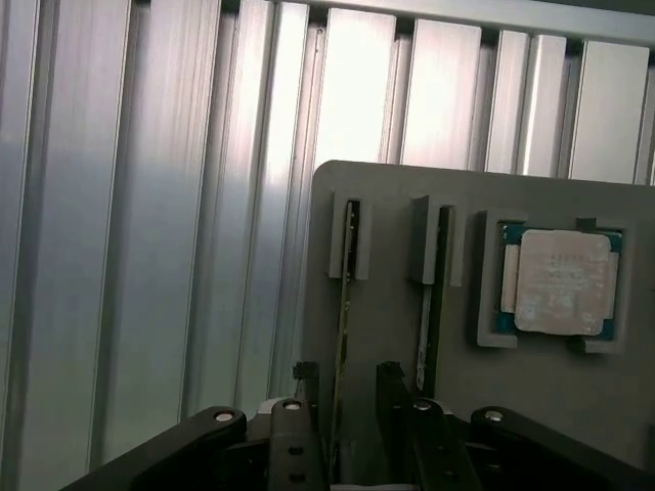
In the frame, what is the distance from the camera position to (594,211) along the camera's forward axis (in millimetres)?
178

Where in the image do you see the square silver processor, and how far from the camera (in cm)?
[560, 281], 16.5 cm

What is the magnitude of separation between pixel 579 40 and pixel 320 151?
5.26 inches

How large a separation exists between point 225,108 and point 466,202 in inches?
4.54

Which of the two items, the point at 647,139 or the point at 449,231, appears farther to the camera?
the point at 647,139

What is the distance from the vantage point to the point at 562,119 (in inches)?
7.36

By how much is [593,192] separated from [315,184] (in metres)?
0.124

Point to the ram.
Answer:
(347, 297)

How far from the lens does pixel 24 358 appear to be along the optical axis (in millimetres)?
180

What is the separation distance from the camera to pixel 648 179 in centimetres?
18.7

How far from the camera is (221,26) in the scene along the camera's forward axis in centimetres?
18.3

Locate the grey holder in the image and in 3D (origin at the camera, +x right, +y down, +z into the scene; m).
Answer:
[389,339], at (0.027, 0.038, 0.175)

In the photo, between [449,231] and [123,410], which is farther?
[123,410]

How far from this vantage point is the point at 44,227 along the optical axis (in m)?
0.180

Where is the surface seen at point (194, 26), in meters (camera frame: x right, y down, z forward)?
(-0.060, -0.102, 0.181)

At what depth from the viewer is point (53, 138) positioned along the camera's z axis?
18.0 cm

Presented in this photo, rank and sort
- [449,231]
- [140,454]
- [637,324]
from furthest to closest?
[637,324] → [449,231] → [140,454]

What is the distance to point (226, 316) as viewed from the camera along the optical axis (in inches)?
7.21

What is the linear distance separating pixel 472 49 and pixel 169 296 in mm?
179

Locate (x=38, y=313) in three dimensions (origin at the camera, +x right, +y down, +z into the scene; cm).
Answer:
(-13.0, 2.8, 18.0)
